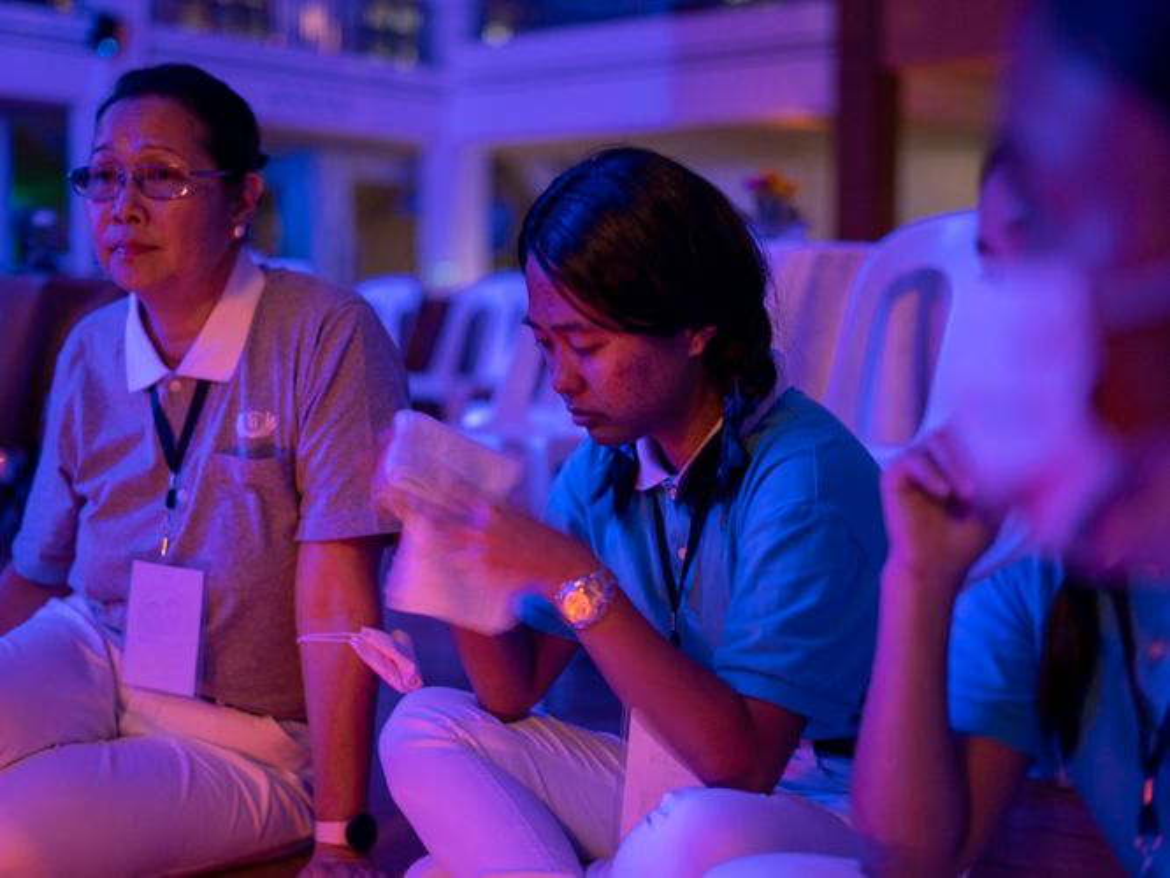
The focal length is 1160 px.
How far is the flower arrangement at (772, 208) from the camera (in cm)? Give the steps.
Edges: (766, 169), (784, 238)
True span ≈ 29.5 cm
Apparent span = sqrt((784 - 766)^2 + (238 - 169)^2) = 71 px
Depth = focal length * true span / apparent span = 1160 * 29.5 / 71 = 482.0 cm
